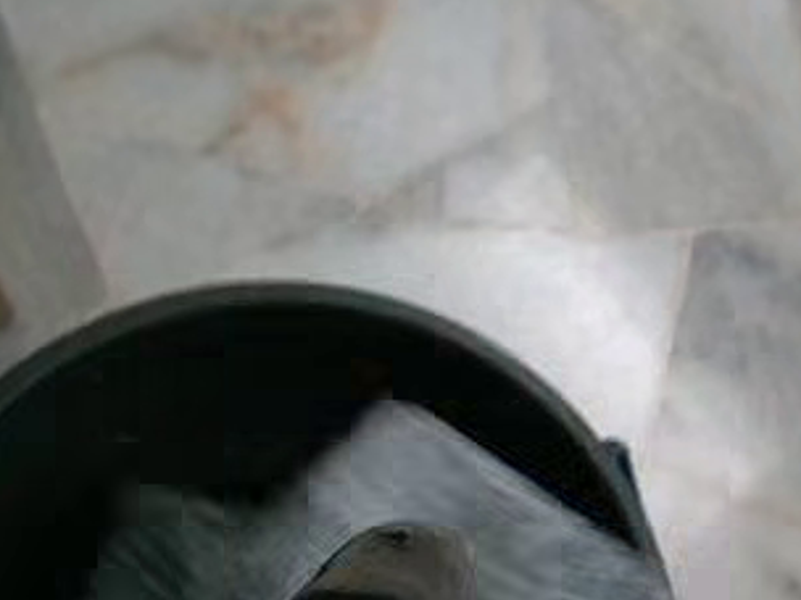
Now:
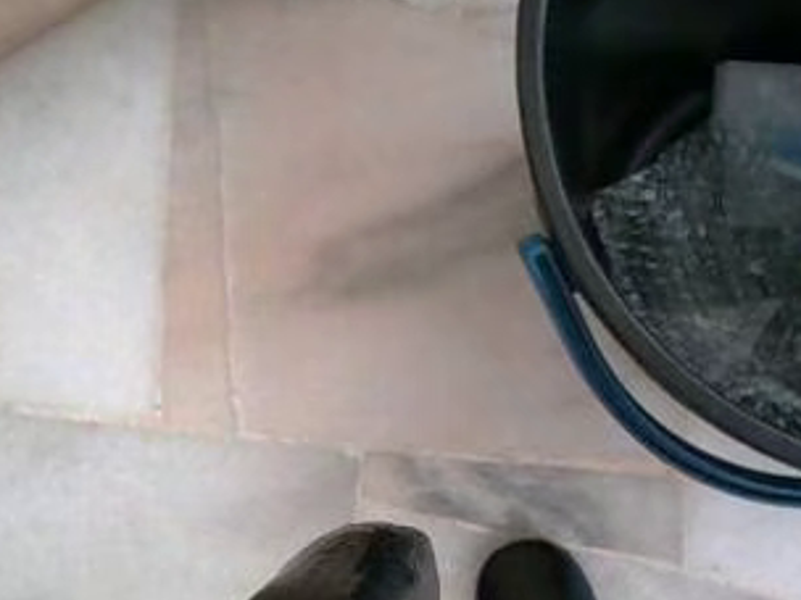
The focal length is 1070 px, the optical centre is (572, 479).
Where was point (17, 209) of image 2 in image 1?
out of view
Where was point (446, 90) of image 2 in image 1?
out of view
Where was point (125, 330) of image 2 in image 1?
out of view
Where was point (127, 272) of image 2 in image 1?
out of view
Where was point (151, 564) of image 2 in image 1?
out of view
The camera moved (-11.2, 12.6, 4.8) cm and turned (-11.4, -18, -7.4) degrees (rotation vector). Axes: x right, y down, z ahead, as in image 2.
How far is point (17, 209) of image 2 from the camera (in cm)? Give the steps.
Same point in image 1: out of view, so can't triangulate
Depth by eye ≈ 64.2 cm
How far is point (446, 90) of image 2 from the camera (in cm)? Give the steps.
Same point in image 1: out of view, so can't triangulate
Depth by eye ≈ 64.6 cm
